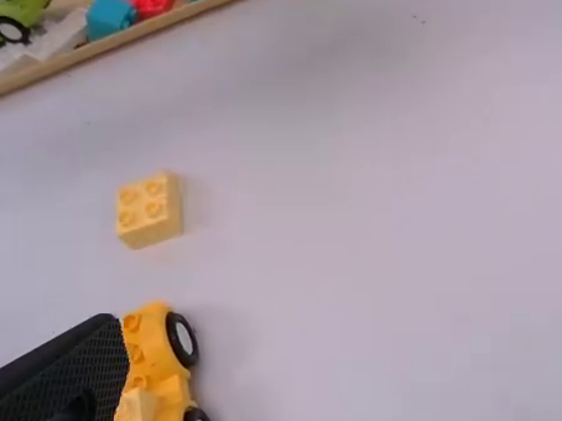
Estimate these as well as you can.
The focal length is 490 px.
If a robot misplaced the loose yellow block at (147, 209) onto the green wheeled toy at (10, 16)'s location, which direction in the image fixes it, left or right?
(A) left
(B) right
Answer:
B
When a scanner sweeps this picture from top to bottom, does it reach the green wheeled toy at (10, 16) earlier than the loose yellow block at (147, 209)?
(A) no
(B) yes
Answer:
B
If the picture were flipped upside down, would the loose yellow block at (147, 209) be above the green wheeled toy at (10, 16)?
(A) yes
(B) no
Answer:
A
Which side of the loose yellow block at (147, 209), right or left in the camera view, faces away from the green wheeled toy at (10, 16)?
(A) right
(B) left
Answer:
A
Suppose we store range-from-camera for the green wheeled toy at (10, 16) and the loose yellow block at (147, 209). Which gets the minimum of the two ranges, the loose yellow block at (147, 209) or the green wheeled toy at (10, 16)?
(A) the green wheeled toy
(B) the loose yellow block
Answer:
B
Which direction should the loose yellow block at (147, 209) be pushed, away from the camera or toward the camera, so it ends up the same distance from the lens as the green wheeled toy at (10, 16)?
(A) away from the camera
(B) toward the camera
Answer:
A
